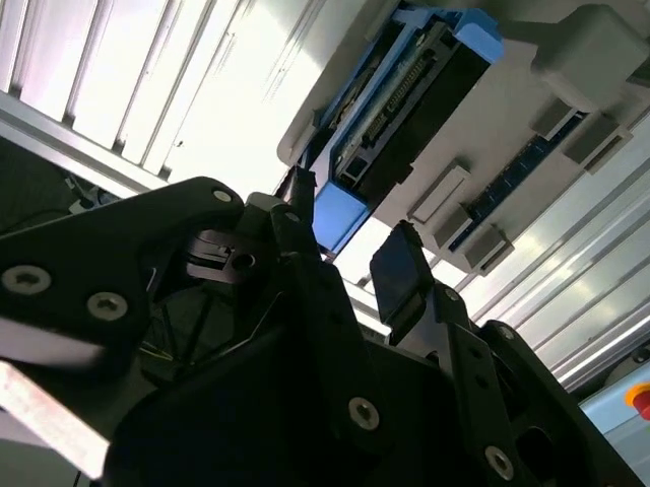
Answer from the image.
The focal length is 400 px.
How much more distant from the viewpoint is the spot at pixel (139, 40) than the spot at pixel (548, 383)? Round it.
Something like 18cm.
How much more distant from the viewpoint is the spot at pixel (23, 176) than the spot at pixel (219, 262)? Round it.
Something like 112cm.
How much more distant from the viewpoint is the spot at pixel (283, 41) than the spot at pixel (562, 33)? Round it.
Something like 13cm.
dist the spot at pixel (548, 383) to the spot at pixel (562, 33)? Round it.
They're about 13cm apart.
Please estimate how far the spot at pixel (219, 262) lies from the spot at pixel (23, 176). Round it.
~144cm
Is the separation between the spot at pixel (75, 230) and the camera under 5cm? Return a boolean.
False
